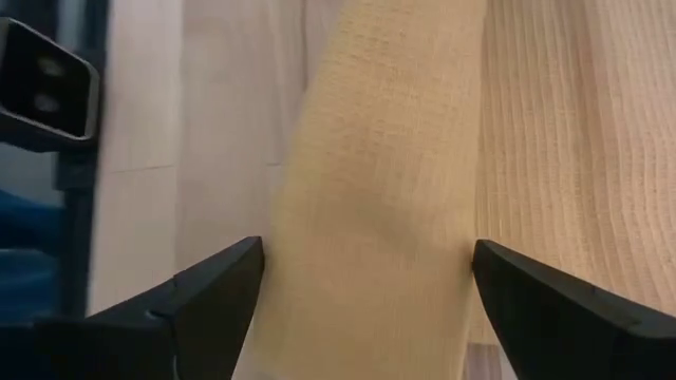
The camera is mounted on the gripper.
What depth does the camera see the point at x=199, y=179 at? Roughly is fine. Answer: Close to 17 cm.
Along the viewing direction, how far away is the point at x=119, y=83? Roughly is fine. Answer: Roughly 18 cm.
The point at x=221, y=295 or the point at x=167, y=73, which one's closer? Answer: Pretty sure it's the point at x=221, y=295.
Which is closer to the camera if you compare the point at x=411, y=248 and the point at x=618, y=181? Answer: I'd say the point at x=411, y=248.
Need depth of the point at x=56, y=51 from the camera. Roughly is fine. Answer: The camera is 16 cm from the point at x=56, y=51.
